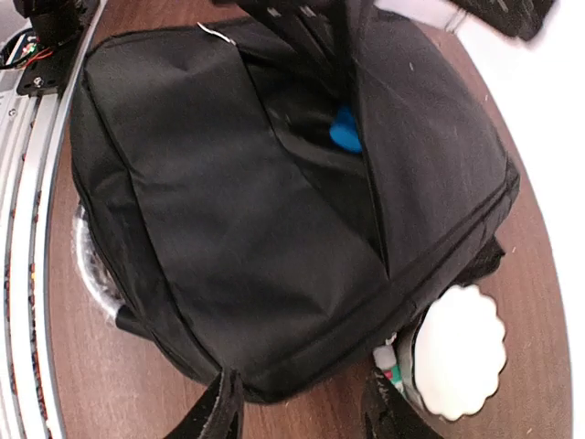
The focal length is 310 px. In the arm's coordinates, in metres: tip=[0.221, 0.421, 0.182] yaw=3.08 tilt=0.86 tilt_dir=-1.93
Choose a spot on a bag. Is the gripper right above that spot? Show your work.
Bag: pixel (267, 251)
Going straight down, the gripper lands at: (267, 369)
Gap right in the image ≈ 0.001 m
Gap up in the image ≈ 0.064 m
Image right, in the arm's axes = (cos(yaw), sin(yaw)) = (cos(3.08), sin(3.08)) = (-0.998, 0.062)
Image up, in the arm's axes = (-sin(yaw), cos(yaw)) = (-0.062, -0.998)
Move = gap right · image right + gap up · image up = 0.001 · (-0.998, 0.062) + 0.064 · (-0.062, -0.998) = (-0.005, -0.064) m
Goal = tip + move = (0.221, 0.421) + (-0.005, -0.064) = (0.216, 0.357) m
Distance to move = √((-0.005)² + (-0.064)²) = 0.064 m
Lined up (within 0.02 m)? 0.064 ≥ 0.02, so no
